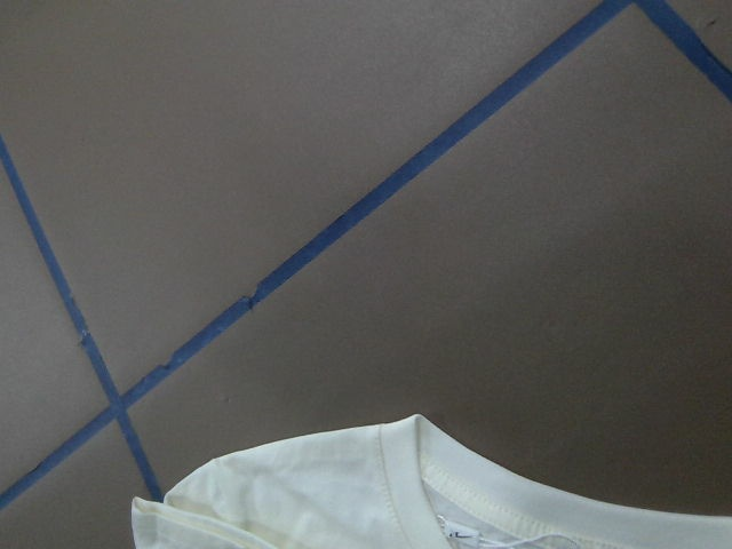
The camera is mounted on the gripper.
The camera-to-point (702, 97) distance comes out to 243 millimeters.
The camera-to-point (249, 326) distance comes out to 325 millimeters.
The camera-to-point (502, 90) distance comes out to 278 millimeters.
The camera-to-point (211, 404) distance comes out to 330 millimeters.
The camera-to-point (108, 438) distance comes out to 360 millimeters.
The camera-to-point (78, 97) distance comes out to 402 millimeters.
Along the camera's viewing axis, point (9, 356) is 408 millimeters out.
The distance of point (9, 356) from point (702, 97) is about 484 millimeters.
